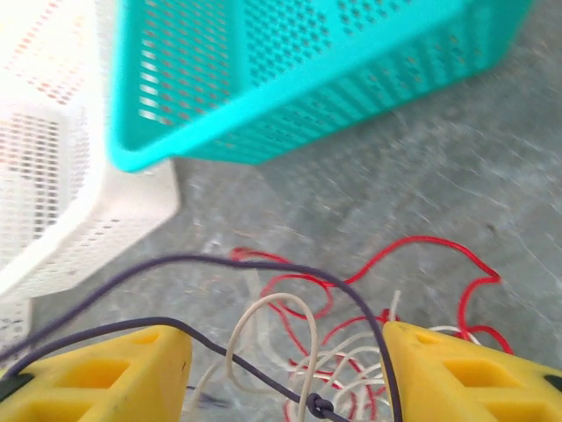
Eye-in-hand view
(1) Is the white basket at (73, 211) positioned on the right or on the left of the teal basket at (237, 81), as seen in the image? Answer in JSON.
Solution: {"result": "left"}
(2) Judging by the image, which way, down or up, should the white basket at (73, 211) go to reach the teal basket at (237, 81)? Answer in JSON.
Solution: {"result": "up"}
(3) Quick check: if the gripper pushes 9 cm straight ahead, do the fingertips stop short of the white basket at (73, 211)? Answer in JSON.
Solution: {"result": true}
